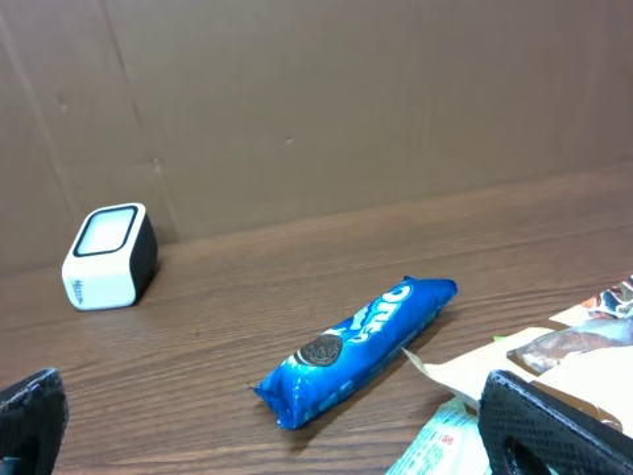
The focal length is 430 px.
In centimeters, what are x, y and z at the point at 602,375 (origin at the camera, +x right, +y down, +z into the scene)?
(16.2, 7.9, 26.2)

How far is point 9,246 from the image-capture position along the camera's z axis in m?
0.62

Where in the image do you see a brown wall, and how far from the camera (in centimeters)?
(274, 106), 57.2 centimeters

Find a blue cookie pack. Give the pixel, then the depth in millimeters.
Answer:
[356, 348], 324 millimeters

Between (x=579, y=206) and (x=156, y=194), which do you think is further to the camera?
(x=156, y=194)

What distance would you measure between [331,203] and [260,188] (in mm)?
107

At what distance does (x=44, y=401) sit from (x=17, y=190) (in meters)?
0.65

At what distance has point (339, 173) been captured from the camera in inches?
24.33

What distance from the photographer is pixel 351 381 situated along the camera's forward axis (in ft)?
1.03

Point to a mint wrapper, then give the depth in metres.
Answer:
[445,450], 0.239 metres

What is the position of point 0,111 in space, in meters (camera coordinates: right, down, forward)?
(-0.437, -0.175, 0.543)

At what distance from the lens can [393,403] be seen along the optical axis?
318 mm

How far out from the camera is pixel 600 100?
608 millimetres

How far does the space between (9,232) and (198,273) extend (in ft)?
1.11

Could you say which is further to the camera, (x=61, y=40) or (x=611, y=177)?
(x=611, y=177)

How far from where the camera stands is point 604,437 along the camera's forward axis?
0.225 ft

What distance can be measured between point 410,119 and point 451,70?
3.03 inches

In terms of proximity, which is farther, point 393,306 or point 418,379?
point 393,306

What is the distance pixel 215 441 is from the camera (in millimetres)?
306

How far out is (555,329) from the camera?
0.31m
